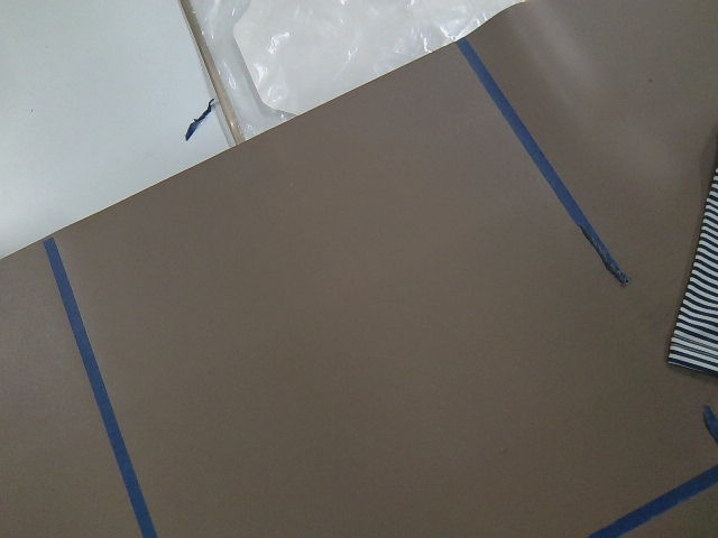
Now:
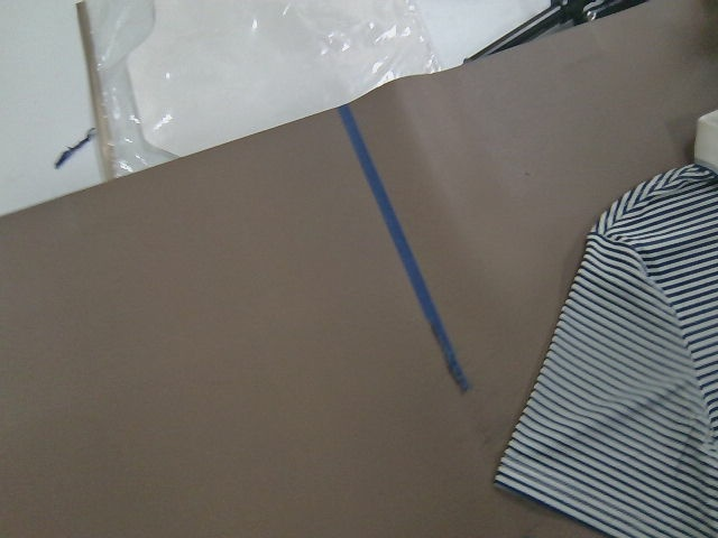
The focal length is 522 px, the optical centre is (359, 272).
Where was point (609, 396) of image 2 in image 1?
out of view
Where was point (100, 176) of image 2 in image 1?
[228, 142]
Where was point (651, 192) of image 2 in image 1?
out of view
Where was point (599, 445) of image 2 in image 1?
out of view
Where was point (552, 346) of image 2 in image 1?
[703, 235]
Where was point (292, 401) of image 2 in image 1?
[465, 310]
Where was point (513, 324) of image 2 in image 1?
[661, 218]
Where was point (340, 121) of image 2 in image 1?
[461, 54]
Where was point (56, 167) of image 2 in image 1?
[186, 139]
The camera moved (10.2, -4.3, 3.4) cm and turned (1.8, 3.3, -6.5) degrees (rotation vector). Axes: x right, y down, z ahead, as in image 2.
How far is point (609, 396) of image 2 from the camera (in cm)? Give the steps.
In image 1: out of view, so can't triangulate
Estimated depth ≈ 38.4 cm
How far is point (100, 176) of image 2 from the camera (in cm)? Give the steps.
In image 1: (228, 142)
Lens distortion: small
Corrected for the turn = (228, 142) rotated by (-1.8, -3.3, 6.5) degrees = (212, 142)
Shift in x = 212 - 100 = 112 px
Pixels from centre = 212 - 359 = -147 px
Depth = (focal length * move right - pixels from centre * move ahead) / shift = (522 * 10.2 - (-147) * 3.4) / 112 = (5324.4 - (-499.8)) / 112 = 5824.2 / 112 = 52.0 cm
